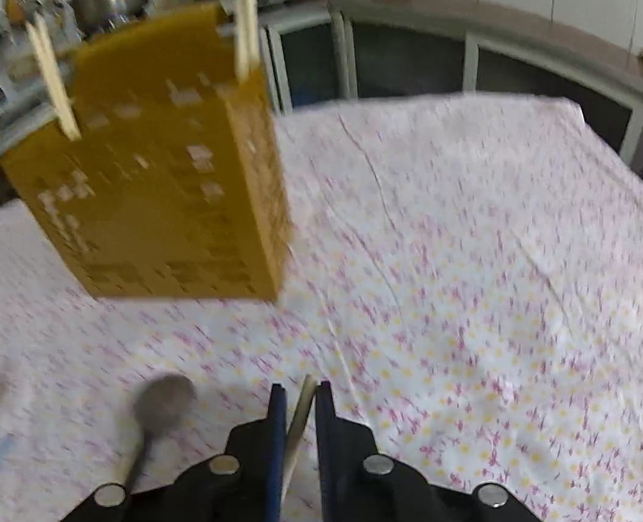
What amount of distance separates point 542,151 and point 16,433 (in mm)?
514

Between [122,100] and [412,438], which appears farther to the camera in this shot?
[122,100]

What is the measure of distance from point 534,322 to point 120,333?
26.7cm

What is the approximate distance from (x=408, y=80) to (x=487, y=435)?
1.260 metres

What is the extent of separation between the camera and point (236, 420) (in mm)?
178

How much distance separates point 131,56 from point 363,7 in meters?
1.140

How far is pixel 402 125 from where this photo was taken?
1.196 feet

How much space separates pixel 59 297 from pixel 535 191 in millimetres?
410

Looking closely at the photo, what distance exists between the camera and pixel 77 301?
0.809 feet

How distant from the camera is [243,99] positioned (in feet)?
0.517

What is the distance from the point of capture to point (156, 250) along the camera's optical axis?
8.09 inches

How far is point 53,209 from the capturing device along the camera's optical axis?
18.3 cm

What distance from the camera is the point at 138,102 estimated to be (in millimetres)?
211

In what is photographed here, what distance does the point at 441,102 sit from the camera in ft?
1.321

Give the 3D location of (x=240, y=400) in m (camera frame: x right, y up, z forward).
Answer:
(-0.043, -0.074, 0.186)

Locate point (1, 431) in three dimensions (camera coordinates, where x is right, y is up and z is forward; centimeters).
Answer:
(-22.5, -11.4, 16.9)

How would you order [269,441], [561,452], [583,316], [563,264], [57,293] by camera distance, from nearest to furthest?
[269,441], [561,452], [583,316], [563,264], [57,293]

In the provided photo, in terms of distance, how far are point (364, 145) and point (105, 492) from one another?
338mm

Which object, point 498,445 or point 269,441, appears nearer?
point 269,441

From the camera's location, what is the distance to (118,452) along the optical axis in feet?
0.543

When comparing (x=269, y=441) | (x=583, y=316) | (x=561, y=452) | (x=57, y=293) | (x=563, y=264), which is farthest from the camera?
(x=57, y=293)

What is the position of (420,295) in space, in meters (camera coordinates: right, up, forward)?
(0.060, -0.020, 0.222)

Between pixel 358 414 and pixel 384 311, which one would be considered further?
pixel 384 311
